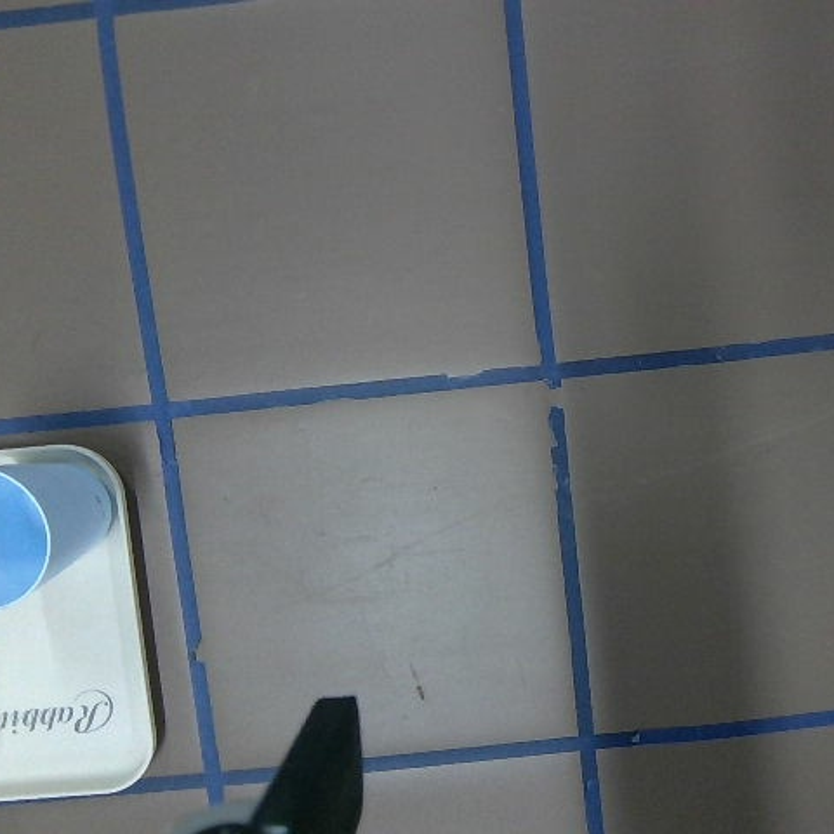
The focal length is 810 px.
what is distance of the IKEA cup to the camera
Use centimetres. 42.0 cm
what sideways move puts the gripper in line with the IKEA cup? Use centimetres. 27.2 cm to the left
